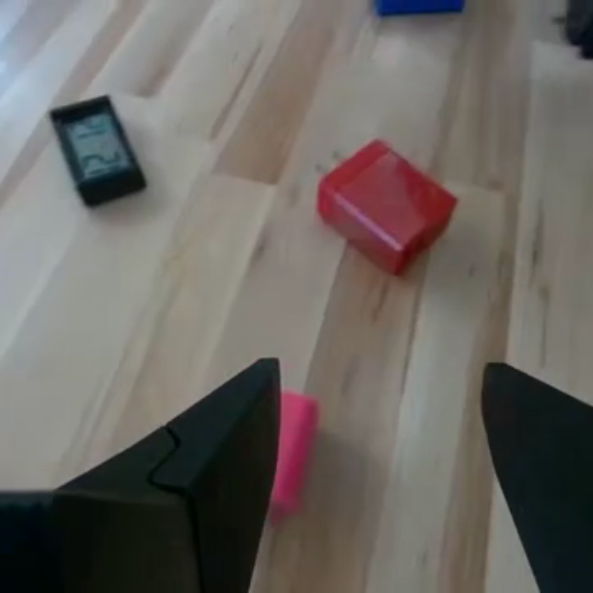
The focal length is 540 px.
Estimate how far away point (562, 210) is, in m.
0.297
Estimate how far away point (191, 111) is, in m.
0.322
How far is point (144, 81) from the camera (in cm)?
33.3
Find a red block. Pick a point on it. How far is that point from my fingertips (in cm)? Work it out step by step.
Where the fingertips would meet: at (382, 394), depth ≈ 11.0 cm
Red block: at (382, 201), depth ≈ 26.1 cm
Ahead = object depth − fingertip depth = 26.1 − 11.0 = 15.1 cm
Right of the fingertips ≈ 1.4 cm
Down from the fingertips ≈ -6.7 cm
Total distance = √(ahead² + right² + down²) = √(15.1² + 1.4² + (-6.7)²) = 16.6 cm
